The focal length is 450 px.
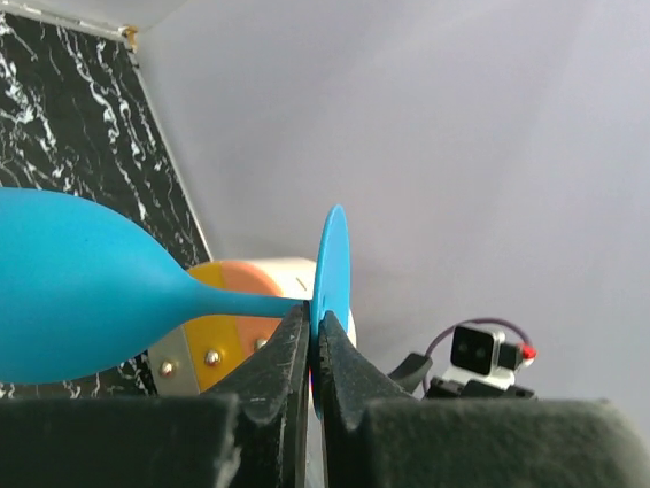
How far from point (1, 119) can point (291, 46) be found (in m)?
0.420

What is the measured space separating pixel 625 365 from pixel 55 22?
37.44 inches

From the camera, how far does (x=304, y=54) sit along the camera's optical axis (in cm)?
71.7

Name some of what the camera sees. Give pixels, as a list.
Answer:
- glass [53,287]

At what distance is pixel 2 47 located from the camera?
0.573 meters

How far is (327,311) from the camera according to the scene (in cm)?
13.7

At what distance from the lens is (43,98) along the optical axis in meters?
0.601

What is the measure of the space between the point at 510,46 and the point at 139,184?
1.881 ft

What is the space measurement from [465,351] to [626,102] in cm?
38.7

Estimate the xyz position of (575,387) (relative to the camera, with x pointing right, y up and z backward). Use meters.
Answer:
(0.362, -0.207, -0.642)

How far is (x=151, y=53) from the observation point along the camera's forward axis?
2.738ft

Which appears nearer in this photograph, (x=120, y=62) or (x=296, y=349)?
(x=296, y=349)

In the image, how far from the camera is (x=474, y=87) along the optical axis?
62.3cm

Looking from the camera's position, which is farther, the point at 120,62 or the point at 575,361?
the point at 120,62

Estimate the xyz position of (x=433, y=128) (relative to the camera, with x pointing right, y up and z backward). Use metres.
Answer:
(0.157, 0.167, -0.656)

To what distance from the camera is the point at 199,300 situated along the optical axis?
153 millimetres

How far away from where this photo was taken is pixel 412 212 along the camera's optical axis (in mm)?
691

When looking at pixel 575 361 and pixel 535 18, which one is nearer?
pixel 535 18
